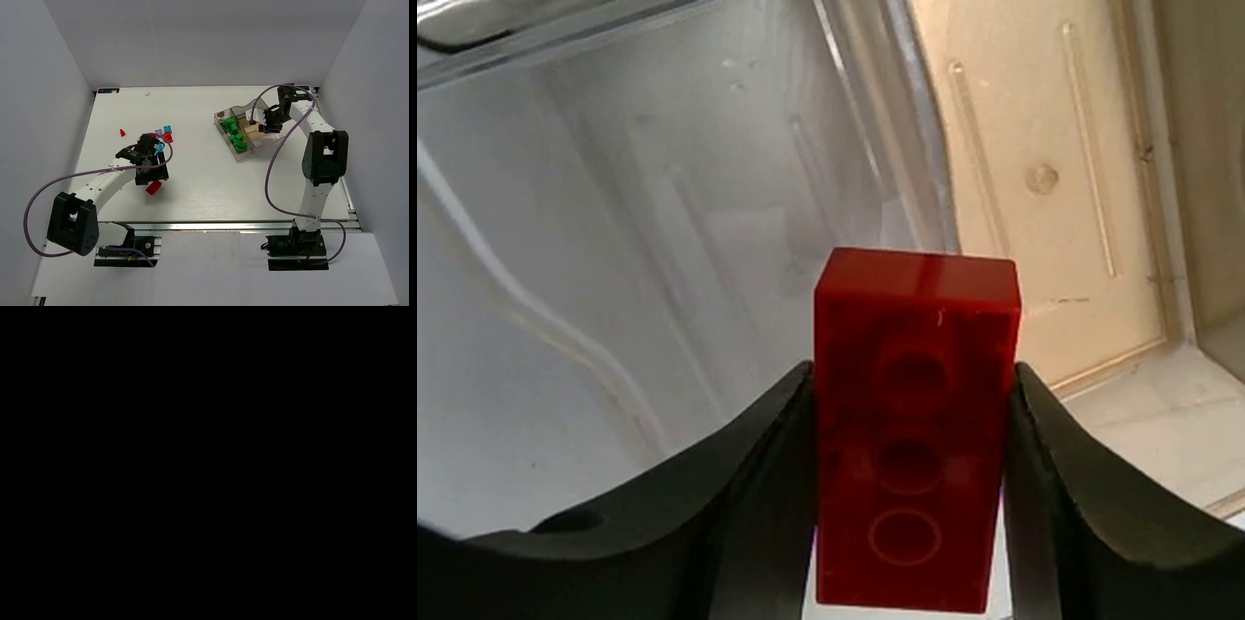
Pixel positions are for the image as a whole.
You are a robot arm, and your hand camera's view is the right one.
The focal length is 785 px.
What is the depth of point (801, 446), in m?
0.120
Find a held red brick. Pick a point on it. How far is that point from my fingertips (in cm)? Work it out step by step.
Where the fingertips would meet: pixel (913, 377), depth ≈ 14.9 cm
Held red brick: pixel (910, 481), depth ≈ 13.1 cm
Forward = object depth - fingertip depth = 13.1 - 14.9 = -1.8 cm
Right of the fingertips ≈ 0.0 cm
Down from the fingertips ≈ 1.5 cm
Total distance = sqrt(forward^2 + right^2 + down^2) = sqrt((-1.8)^2 + 0.0^2 + 1.5^2) = 2.3 cm
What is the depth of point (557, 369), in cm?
20.0
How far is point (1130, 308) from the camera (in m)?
0.248
